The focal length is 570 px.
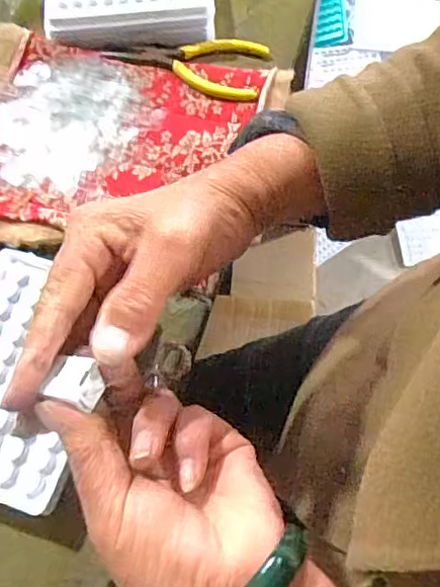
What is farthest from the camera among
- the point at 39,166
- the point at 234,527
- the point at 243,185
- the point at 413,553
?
the point at 39,166

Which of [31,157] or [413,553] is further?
[31,157]

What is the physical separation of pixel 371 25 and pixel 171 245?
93.8 cm

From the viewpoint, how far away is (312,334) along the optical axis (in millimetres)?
532

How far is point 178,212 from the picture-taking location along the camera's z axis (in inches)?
10.26

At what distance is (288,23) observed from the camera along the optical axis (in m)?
0.451

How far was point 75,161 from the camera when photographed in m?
0.399

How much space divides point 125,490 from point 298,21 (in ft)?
1.262

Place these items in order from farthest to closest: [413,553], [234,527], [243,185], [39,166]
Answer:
[39,166] > [243,185] > [234,527] > [413,553]

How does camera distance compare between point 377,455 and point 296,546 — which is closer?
point 377,455

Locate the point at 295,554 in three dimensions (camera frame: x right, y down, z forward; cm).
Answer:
(3.2, 10.7, 24.8)

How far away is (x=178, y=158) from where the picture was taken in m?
0.399

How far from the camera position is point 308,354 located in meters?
0.521

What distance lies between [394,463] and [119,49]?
1.195 ft

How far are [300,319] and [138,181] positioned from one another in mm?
510

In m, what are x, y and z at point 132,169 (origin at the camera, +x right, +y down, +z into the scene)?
(-0.061, -0.087, 0.398)

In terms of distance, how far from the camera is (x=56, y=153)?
0.399 meters

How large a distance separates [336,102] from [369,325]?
204mm

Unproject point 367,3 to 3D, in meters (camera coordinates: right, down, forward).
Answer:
(0.268, -0.528, 0.969)

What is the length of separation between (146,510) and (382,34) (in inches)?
39.48

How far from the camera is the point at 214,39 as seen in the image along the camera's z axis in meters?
0.436

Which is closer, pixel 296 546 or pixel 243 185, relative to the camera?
pixel 296 546

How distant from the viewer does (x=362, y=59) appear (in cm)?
86.3
